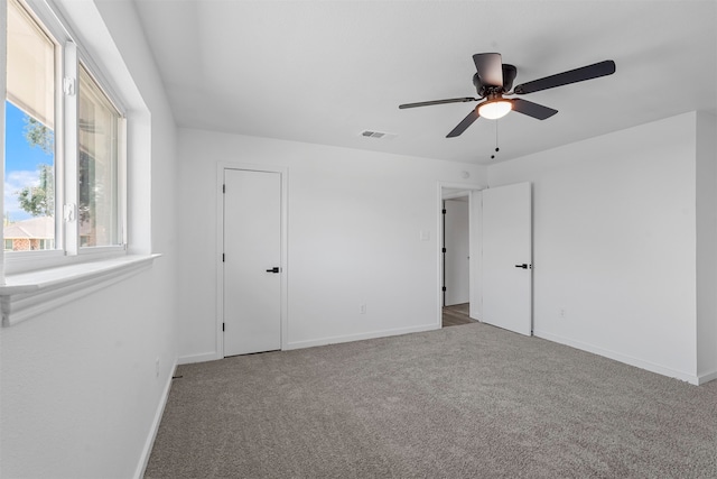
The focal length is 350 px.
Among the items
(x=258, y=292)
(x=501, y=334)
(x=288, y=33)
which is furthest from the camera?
(x=501, y=334)

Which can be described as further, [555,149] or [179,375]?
[555,149]

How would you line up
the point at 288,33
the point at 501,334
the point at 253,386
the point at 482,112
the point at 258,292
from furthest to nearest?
the point at 501,334 > the point at 258,292 > the point at 253,386 > the point at 482,112 > the point at 288,33

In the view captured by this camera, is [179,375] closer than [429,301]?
Yes

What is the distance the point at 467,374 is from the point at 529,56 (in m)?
2.70

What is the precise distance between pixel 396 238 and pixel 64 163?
3.84 metres

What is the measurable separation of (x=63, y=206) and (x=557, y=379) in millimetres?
3778

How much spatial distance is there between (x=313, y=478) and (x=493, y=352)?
2745 mm

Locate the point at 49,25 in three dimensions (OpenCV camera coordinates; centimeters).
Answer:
(-107, -74, 122)

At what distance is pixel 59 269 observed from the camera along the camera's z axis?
1.10 meters

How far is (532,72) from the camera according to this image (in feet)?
8.04

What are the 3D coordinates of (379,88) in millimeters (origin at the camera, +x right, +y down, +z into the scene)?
(160, -1165, 2719)

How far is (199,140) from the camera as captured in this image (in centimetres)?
375

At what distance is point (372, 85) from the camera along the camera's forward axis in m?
2.68

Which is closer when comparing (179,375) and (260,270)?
(179,375)

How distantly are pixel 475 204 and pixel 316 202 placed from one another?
276 centimetres

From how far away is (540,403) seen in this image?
9.15ft

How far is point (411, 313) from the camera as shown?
4.90 m

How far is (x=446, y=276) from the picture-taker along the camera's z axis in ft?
22.7

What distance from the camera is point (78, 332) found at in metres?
1.09

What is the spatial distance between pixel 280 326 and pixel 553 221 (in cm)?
361

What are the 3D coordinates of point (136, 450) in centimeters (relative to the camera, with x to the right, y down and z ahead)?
(-115, 109, 183)

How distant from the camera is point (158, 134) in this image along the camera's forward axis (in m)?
2.50
